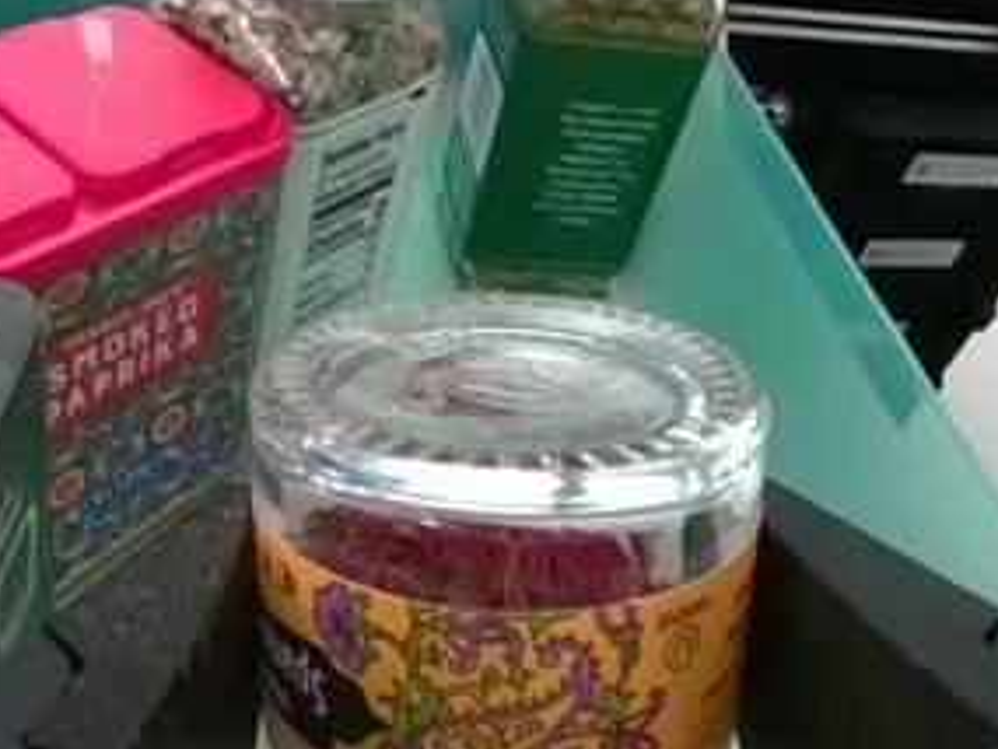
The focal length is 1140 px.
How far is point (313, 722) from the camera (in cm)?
8.8
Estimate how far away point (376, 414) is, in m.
0.090
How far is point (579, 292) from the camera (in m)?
0.279
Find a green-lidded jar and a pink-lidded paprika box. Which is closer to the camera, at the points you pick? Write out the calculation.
Green-lidded jar: pixel (600, 8), depth ≈ 22.8 cm
Pink-lidded paprika box: pixel (50, 159), depth ≈ 15.7 cm
Depths: 15.7 < 22.8
Answer: pink-lidded paprika box
